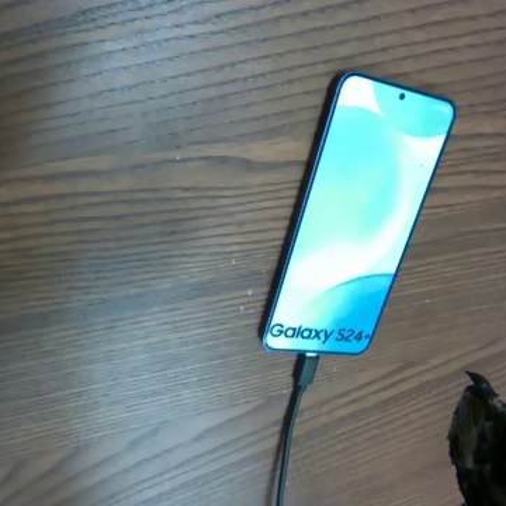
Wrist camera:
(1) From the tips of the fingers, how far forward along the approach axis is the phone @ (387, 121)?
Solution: The phone @ (387, 121) is 17 centimeters ahead.
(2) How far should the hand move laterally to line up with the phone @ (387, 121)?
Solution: Probably 10 centimeters to the right.
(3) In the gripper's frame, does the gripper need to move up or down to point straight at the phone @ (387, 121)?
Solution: Go up.
